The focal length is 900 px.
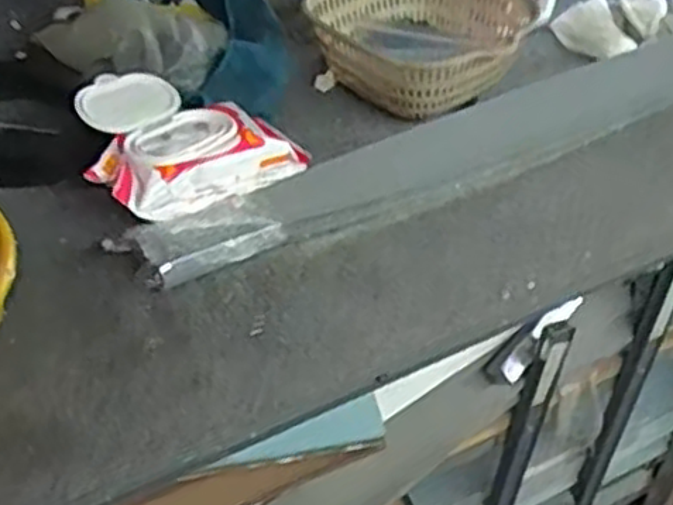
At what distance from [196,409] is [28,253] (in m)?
0.201

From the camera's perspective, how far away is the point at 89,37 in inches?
34.11

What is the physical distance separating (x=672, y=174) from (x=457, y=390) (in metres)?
0.282

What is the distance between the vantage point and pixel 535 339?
845 mm

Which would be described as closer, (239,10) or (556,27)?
(239,10)

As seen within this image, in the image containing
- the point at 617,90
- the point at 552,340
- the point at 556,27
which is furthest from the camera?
the point at 556,27

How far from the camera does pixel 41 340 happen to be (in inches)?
24.46

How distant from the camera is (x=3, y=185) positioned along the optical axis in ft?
2.461

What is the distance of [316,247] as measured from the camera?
73.1cm

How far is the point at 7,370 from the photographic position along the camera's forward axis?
0.597m

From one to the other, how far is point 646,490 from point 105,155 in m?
0.943

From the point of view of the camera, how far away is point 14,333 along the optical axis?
2.049 ft

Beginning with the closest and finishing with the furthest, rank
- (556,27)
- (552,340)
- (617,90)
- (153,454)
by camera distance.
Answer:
1. (153,454)
2. (552,340)
3. (617,90)
4. (556,27)

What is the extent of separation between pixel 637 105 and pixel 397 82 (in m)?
0.260

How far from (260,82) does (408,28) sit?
24.5cm

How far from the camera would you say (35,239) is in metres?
0.702

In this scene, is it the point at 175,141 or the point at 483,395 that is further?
the point at 483,395

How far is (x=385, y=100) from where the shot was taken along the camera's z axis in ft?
2.795

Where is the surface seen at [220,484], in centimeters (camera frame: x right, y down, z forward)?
(-9.1, 18.2, 69.9)

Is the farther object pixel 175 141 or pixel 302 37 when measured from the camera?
pixel 302 37

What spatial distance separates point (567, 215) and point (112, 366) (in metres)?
0.411

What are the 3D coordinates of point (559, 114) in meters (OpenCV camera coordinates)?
(0.220, -0.135, 0.895)

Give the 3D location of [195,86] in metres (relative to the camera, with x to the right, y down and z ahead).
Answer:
(-0.124, -0.145, 0.817)
